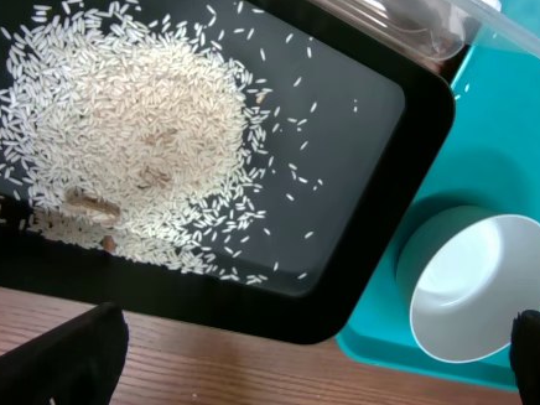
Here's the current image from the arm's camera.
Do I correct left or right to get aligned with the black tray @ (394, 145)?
right
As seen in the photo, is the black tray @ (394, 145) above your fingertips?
yes
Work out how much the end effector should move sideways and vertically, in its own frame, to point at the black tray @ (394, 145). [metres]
right: 0.050 metres; down: 0.025 metres
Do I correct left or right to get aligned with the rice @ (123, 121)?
left
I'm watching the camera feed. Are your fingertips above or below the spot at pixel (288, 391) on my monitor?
above
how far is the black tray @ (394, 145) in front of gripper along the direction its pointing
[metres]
0.185 metres
